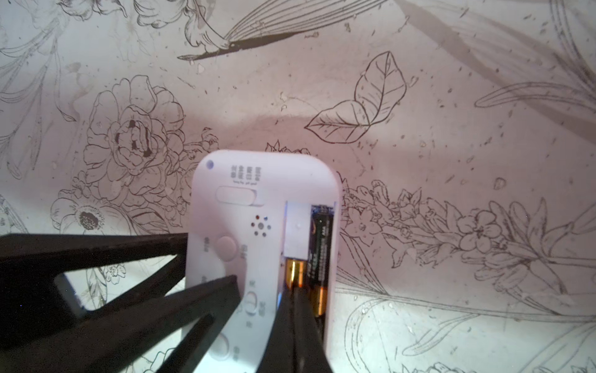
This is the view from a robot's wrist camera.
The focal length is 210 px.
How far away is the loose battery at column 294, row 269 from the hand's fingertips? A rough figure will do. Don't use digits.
Fourteen millimetres

